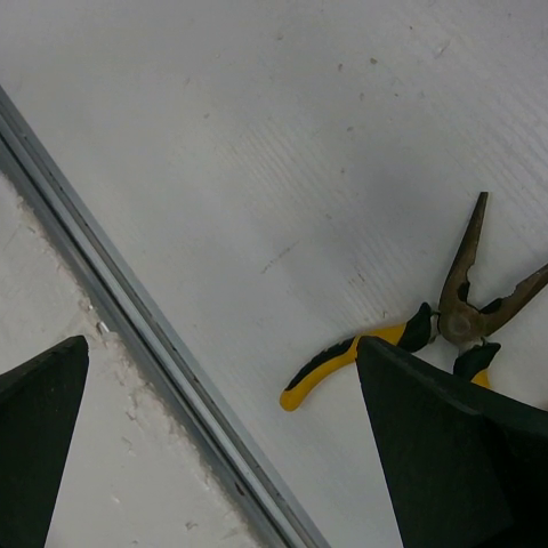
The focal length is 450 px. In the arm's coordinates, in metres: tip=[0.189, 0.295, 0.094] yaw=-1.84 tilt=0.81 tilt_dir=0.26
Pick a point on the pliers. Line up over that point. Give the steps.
Pliers: pixel (465, 324)
Where the gripper would land: (313, 291)
Offset right in the image ≈ 0.073 m
Offset up in the image ≈ -0.007 m
Image right, in the arm's axes = (cos(yaw), sin(yaw)) = (cos(-1.84), sin(-1.84)) = (-0.266, -0.964)
Image up, in the arm's axes = (-sin(yaw), cos(yaw)) = (0.964, -0.266)
Move = offset right × image right + offset up × image up = 0.073 × (-0.266, -0.964) + (-0.007) × (0.964, -0.266) = (-0.026, -0.069) m
New position = tip + move = (0.189, 0.295) + (-0.026, -0.069) = (0.163, 0.226) m
Distance to move = √((-0.026)² + (-0.069)²) = 0.074 m
Already lined up (within 0.02 m)? 0.074 ≥ 0.02, so no
